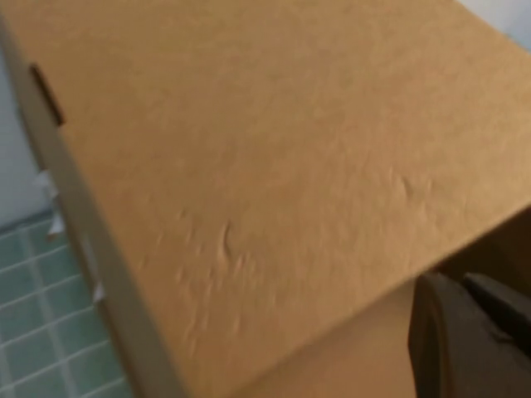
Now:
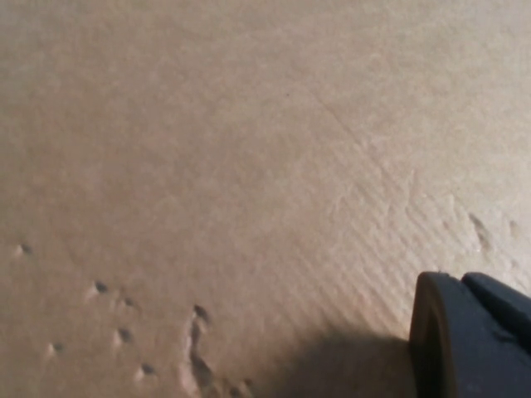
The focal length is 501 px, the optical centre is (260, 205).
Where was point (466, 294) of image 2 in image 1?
on the gripper
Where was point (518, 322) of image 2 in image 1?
on the gripper
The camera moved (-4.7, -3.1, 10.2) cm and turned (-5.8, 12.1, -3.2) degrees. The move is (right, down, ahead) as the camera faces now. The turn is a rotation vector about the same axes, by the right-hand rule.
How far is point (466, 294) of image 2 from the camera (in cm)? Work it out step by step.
Same point in image 1: it moves with the camera, so can't triangulate
Estimated depth ~ 10.4 cm
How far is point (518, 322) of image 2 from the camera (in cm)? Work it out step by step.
Same point in image 1: it moves with the camera, so can't triangulate
Estimated depth ~ 9.2 cm
